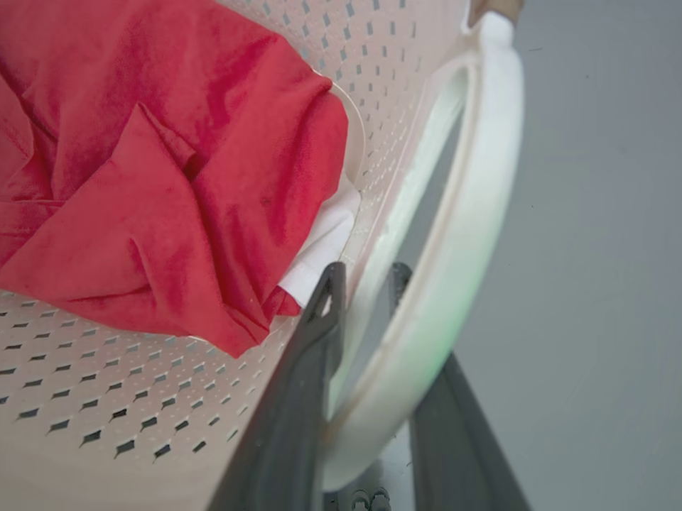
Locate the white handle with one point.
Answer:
(477, 213)

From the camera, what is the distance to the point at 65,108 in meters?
0.211

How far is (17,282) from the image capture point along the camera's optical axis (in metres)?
0.208

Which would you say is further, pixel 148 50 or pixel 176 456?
pixel 148 50

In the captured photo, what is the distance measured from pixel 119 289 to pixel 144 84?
12.4 centimetres

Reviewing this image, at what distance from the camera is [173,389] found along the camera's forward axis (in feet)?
0.624

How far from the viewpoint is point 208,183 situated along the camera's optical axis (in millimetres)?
226

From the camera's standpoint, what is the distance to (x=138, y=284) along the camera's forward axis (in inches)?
8.42

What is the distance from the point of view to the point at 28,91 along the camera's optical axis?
0.712 feet

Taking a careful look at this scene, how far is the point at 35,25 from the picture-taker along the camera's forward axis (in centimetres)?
21.8

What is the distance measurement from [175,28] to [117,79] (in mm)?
49

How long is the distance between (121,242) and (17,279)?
0.066 metres

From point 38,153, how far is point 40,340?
0.362 feet

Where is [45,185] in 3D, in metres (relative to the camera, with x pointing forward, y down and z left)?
(0.215, -0.042, 0.177)

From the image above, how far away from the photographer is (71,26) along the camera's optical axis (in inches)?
8.59

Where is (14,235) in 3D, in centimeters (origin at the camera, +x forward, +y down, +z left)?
(20.8, -1.2, 19.0)
